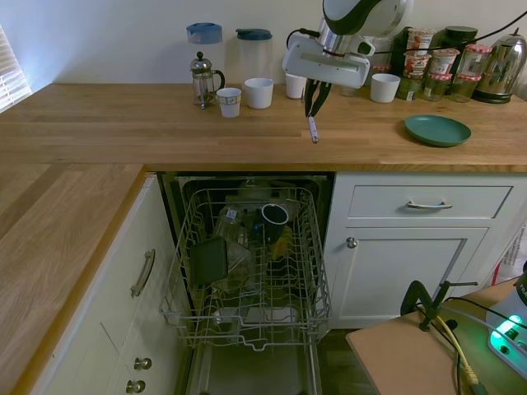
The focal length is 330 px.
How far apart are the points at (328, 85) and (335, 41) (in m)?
0.110
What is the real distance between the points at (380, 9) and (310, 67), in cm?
20.8
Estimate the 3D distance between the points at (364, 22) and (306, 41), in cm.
17.2
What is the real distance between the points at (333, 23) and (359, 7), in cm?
5.3
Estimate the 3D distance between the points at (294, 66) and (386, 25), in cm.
21.1
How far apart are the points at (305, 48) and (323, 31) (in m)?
0.050
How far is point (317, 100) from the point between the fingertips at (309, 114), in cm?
4.6
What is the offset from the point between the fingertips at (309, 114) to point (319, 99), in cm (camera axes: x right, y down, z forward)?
2.1, -2.8, -3.5
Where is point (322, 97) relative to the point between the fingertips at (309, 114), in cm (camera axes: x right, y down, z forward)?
2.7, -3.2, -3.9
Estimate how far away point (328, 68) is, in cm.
74.8
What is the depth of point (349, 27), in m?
0.563
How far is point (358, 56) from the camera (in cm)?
72.7
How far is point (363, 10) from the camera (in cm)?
53.4
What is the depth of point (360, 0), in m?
0.526
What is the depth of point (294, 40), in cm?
71.6
